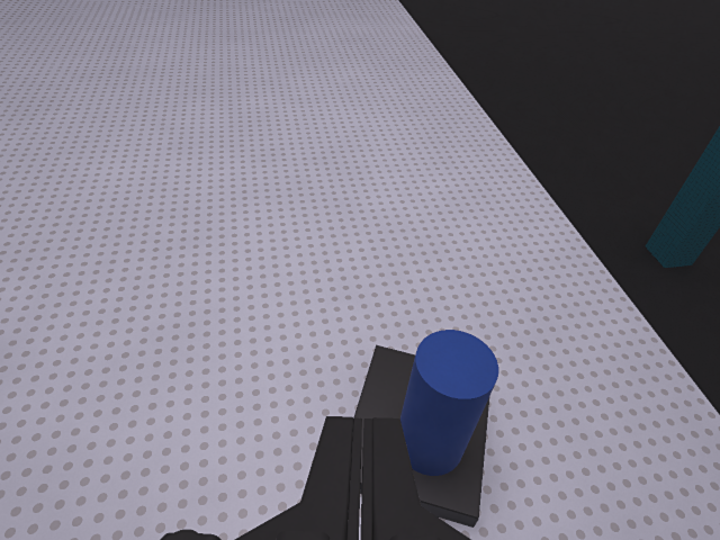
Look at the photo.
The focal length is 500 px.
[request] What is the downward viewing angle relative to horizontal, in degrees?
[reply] 44
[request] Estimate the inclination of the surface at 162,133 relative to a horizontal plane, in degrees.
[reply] 0
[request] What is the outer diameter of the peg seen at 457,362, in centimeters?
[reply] 3
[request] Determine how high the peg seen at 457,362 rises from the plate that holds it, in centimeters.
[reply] 6
